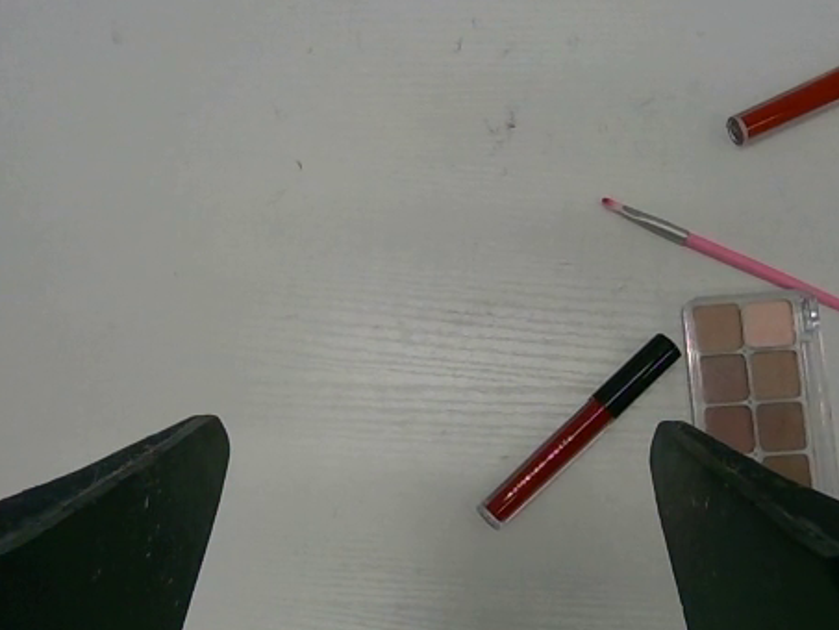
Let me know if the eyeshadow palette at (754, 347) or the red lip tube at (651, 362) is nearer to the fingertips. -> That's the red lip tube.
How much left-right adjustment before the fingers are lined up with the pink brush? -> Roughly 3.3 inches right.
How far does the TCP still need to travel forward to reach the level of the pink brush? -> Looks like 6.0 inches.
